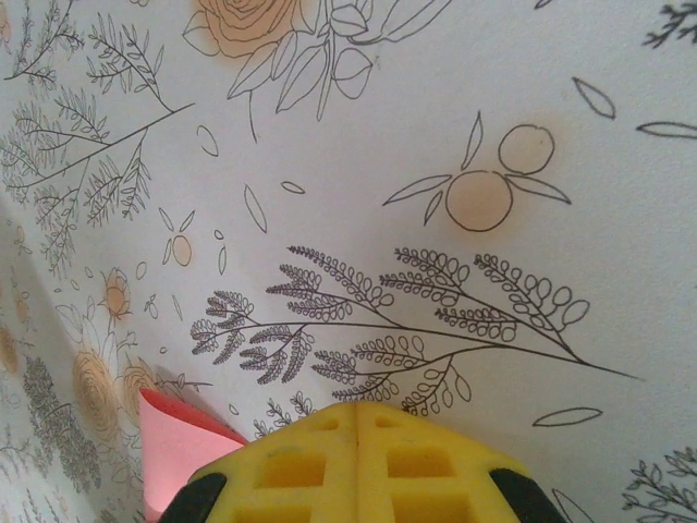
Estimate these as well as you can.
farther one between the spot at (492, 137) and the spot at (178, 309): the spot at (178, 309)
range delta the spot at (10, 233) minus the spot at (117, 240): 6.3 cm
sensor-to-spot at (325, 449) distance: 7.0 cm
